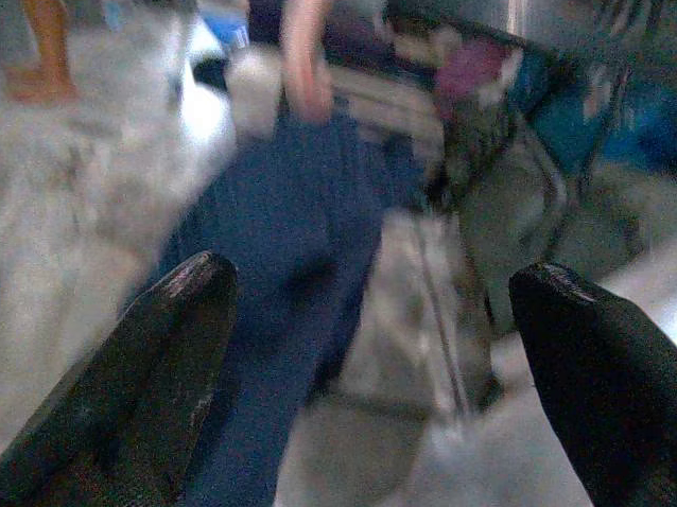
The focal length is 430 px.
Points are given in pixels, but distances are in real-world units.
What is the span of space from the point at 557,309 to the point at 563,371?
0.012m

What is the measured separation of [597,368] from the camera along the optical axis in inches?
2.80

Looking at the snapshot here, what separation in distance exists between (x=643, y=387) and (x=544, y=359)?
27 mm

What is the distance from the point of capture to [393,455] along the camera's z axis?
2.866 feet

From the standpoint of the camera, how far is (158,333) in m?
0.068

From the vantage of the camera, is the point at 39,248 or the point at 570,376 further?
the point at 39,248

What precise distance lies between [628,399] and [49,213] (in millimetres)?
1283

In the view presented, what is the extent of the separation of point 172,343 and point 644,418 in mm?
71

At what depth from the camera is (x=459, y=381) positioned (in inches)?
40.78

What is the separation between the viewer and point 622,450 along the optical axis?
66mm

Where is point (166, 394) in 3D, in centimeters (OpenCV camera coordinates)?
(-2.7, 2.2, 6.8)

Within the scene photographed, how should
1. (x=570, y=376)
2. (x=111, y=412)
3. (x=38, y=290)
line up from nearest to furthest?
(x=111, y=412)
(x=570, y=376)
(x=38, y=290)

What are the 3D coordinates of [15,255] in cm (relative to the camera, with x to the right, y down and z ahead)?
(-72.7, 0.3, 97.3)

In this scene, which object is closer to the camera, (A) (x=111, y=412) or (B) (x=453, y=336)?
(A) (x=111, y=412)

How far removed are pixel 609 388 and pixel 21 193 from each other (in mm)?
1355

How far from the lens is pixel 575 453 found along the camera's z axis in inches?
3.05

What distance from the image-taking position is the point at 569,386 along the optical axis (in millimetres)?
80

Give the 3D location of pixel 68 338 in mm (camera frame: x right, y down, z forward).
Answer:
(-547, 173, 876)

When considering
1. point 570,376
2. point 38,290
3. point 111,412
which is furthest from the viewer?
point 38,290

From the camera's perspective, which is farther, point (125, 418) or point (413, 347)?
point (413, 347)

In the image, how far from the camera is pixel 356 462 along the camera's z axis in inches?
33.43

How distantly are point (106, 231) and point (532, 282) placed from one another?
1180 mm

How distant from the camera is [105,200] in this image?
1172mm
